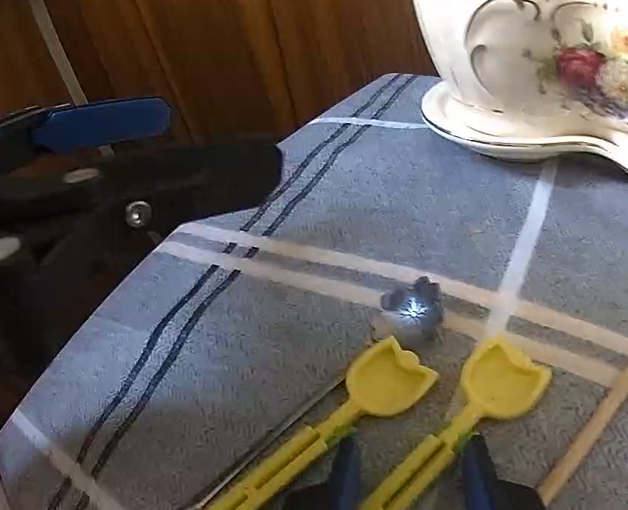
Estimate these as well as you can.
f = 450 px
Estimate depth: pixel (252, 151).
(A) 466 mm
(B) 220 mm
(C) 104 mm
(C) 104 mm
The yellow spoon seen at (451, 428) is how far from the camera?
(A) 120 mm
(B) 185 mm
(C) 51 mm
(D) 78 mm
(A) 120 mm
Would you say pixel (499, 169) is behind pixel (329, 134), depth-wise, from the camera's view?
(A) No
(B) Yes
(A) No
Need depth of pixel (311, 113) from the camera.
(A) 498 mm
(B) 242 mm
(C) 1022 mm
(A) 498 mm
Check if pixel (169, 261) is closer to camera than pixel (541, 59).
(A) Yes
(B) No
(B) No
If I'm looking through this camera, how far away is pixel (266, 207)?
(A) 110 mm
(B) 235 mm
(B) 235 mm
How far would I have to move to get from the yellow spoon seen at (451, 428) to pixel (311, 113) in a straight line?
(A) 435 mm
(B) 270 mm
(A) 435 mm
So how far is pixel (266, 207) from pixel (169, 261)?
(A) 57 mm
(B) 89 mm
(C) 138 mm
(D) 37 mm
(A) 57 mm
